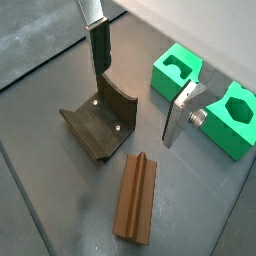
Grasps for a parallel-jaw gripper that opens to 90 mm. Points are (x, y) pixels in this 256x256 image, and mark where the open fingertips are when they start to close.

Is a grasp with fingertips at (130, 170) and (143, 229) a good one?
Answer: No

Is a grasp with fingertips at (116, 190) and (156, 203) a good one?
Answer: Yes

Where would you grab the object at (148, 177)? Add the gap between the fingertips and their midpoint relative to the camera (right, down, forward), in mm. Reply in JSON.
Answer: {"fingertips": [[114, 190], [158, 205]], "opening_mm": 76, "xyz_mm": [19, 87, 260]}

